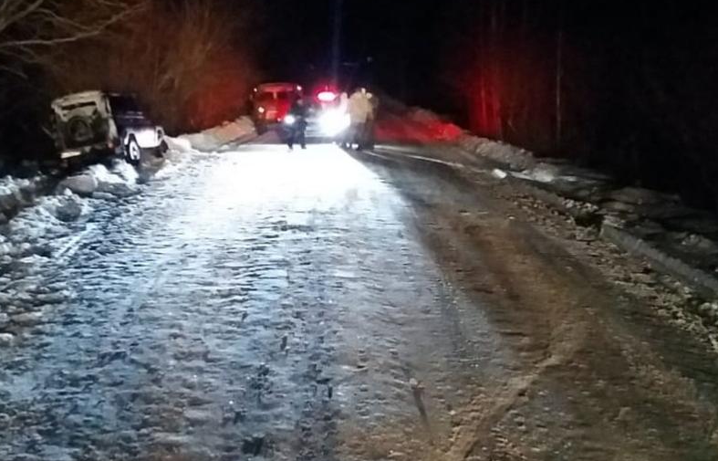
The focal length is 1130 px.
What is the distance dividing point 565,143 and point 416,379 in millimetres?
25197

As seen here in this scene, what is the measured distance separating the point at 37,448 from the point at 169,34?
3792cm

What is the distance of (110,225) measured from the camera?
1512cm

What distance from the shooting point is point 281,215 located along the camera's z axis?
16.0 meters

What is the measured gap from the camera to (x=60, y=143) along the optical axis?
25252 millimetres

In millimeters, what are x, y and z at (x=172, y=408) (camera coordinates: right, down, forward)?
(-1290, 1233, 7773)

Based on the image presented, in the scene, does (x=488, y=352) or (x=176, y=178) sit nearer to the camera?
(x=488, y=352)

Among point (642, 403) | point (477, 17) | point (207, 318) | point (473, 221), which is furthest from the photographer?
point (477, 17)

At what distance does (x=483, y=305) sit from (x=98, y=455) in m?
4.93

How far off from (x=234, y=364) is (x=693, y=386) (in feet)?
11.7

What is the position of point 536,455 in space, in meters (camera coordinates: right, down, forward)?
(1.13, 1.43, 7.16)

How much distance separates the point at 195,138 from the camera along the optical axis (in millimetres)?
36337

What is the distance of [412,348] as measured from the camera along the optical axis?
9338mm

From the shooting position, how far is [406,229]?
49.7 ft

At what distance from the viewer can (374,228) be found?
15.1m

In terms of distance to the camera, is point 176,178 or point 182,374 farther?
point 176,178

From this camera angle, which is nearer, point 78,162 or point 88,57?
point 78,162

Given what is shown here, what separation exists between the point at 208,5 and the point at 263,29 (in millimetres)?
19481

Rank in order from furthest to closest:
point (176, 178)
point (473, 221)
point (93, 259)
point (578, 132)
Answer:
point (578, 132), point (176, 178), point (473, 221), point (93, 259)

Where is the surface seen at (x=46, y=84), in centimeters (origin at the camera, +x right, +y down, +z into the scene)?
(-885, -413, 3180)

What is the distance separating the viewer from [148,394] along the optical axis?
804 centimetres

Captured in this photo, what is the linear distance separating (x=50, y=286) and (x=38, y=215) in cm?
416

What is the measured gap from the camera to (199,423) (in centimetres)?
751
